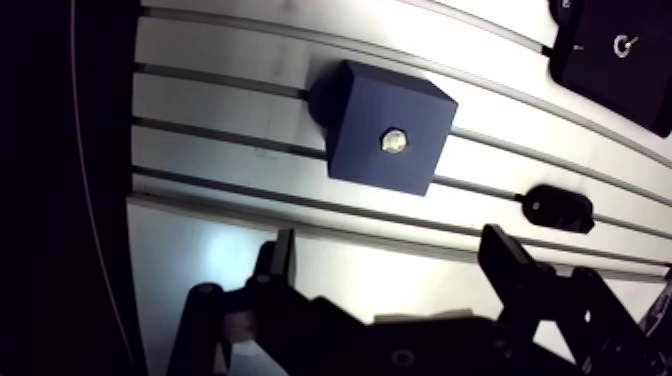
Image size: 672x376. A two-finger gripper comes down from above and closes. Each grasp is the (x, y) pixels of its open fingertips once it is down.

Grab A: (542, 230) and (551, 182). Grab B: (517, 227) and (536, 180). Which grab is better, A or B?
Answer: A

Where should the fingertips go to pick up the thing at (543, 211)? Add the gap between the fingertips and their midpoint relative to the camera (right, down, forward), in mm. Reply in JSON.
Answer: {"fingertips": [[558, 234], [571, 178]], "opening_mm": 73, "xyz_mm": [267, 18, 359]}

